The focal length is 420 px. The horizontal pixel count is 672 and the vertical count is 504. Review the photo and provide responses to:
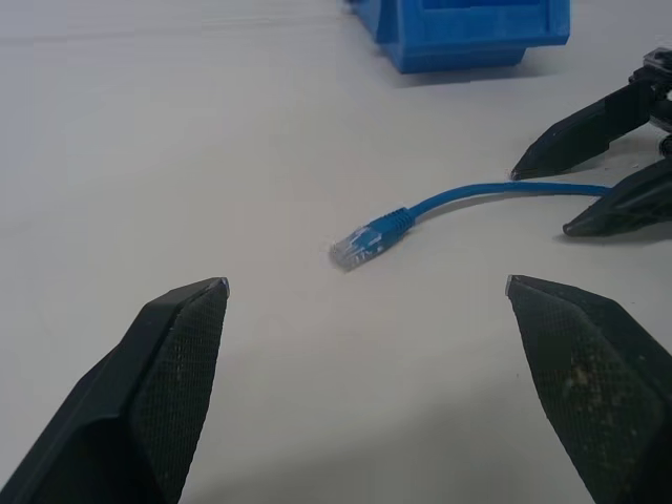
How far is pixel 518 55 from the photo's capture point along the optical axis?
0.28m

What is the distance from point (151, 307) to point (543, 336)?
7.8cm

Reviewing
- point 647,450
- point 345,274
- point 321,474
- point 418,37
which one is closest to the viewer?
point 647,450

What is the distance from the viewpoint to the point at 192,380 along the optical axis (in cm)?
7.8

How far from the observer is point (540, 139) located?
0.22 m

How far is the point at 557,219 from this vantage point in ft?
0.66

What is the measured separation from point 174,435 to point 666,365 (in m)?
0.08

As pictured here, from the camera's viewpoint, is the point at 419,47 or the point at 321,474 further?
the point at 419,47

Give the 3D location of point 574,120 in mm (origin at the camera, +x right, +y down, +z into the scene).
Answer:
(126, -70, 215)

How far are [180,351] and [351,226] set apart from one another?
125 millimetres

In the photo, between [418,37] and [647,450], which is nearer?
[647,450]

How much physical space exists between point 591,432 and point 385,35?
0.27 m

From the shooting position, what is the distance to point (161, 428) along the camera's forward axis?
0.212 ft

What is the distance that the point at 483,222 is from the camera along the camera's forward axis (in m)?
0.20

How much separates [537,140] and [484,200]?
1.98 inches

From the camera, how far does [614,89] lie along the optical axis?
11.10 inches

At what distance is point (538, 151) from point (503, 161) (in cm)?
1.8

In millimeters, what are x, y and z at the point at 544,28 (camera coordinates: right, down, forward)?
(132, -142, 258)

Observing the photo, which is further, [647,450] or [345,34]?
[345,34]

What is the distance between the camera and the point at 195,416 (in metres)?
0.08

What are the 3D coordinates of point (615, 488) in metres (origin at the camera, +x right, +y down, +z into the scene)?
(0.043, 0.037, 0.063)

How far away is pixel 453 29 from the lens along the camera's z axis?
249mm

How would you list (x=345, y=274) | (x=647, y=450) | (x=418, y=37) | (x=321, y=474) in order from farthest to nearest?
(x=418, y=37) > (x=345, y=274) > (x=321, y=474) > (x=647, y=450)
